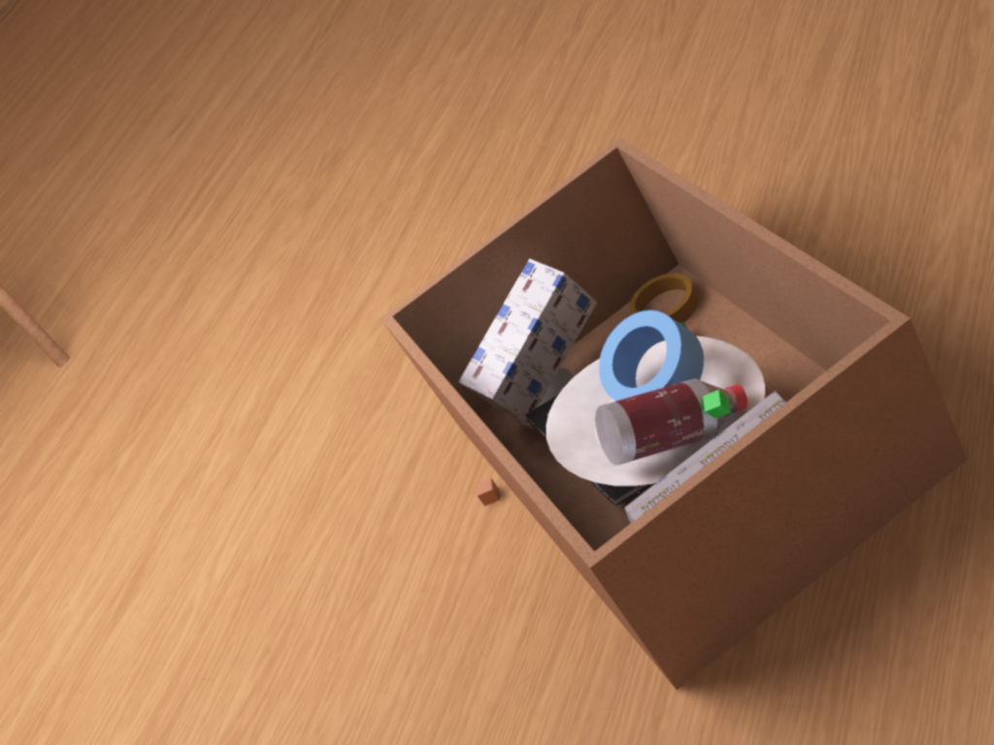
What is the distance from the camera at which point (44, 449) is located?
246.5 cm

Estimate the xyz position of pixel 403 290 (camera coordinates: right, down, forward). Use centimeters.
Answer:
(-15.3, -13.4, 226.9)

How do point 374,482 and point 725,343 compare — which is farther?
point 374,482

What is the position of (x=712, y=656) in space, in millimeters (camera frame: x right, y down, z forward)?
(227, 300, 1468)

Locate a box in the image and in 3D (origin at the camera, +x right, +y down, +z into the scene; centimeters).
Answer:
[528, 340], at (4.0, -4.1, 176.3)

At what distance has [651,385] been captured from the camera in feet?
5.167

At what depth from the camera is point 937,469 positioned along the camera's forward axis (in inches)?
58.44

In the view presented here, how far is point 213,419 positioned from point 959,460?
123.5cm

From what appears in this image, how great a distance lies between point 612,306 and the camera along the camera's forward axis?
1953 millimetres

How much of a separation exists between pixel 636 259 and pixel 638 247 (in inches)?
0.68

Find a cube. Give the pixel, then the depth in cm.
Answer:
[716,404], 148.9 cm

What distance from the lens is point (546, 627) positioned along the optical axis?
1.617m

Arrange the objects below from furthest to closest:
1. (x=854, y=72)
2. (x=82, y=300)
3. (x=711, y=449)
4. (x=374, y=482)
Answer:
(x=82, y=300) > (x=854, y=72) > (x=374, y=482) > (x=711, y=449)

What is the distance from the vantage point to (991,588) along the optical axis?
1376mm

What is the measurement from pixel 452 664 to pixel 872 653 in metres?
0.502

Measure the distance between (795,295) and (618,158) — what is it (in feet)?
1.212

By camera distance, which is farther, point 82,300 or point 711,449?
point 82,300

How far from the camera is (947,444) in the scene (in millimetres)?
1474

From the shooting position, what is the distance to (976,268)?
169.1 centimetres
